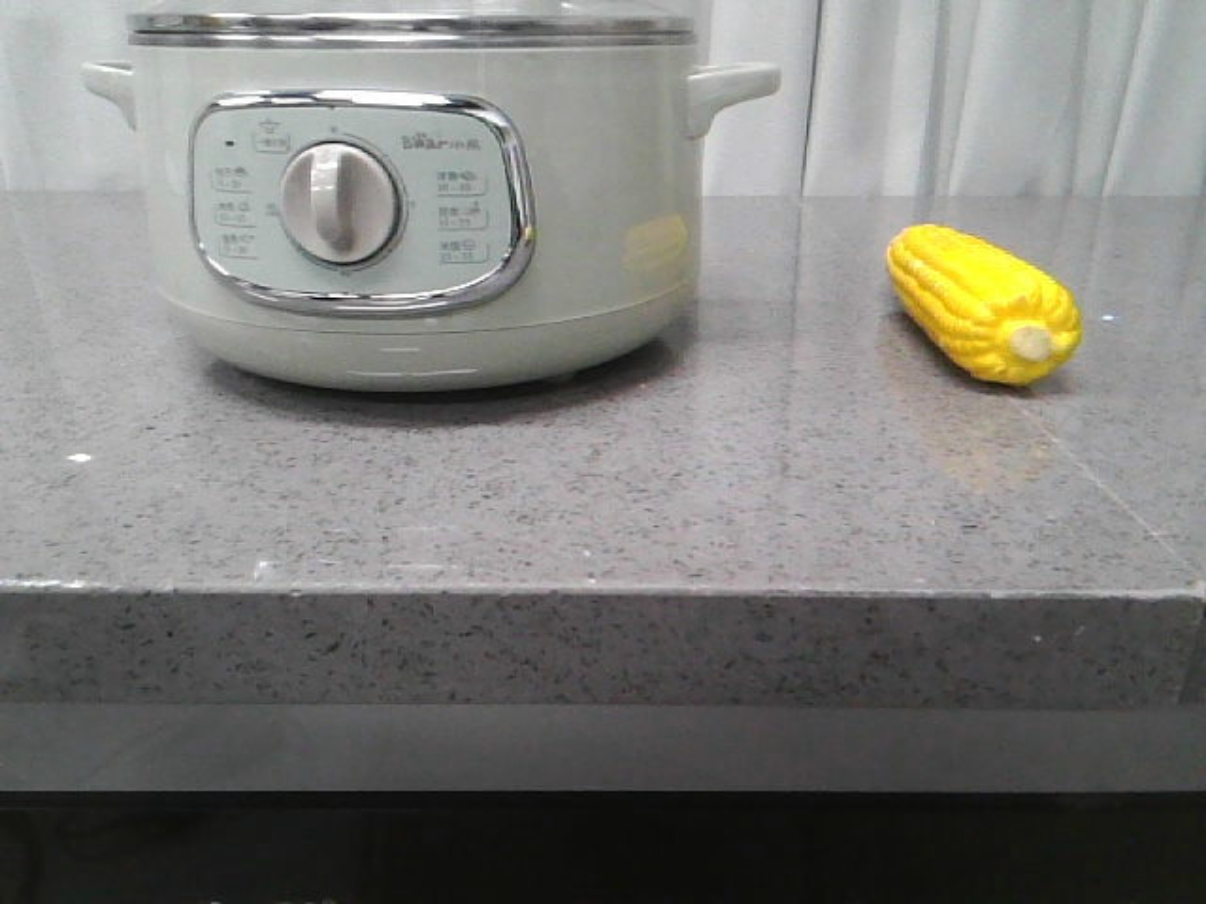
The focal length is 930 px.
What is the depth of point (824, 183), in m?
0.830
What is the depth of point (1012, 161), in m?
0.816
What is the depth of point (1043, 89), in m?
0.800
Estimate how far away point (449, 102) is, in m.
0.308
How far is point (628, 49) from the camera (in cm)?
33.6
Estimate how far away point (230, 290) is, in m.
0.343
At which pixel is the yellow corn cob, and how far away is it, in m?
(992, 313), 0.366 m
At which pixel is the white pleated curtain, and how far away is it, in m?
(871, 98), 0.813 m
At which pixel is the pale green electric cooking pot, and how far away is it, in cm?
(330, 217), 29.7 cm
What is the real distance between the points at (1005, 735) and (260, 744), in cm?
23.7
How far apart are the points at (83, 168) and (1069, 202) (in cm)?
89.7
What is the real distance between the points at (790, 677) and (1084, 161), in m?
0.775
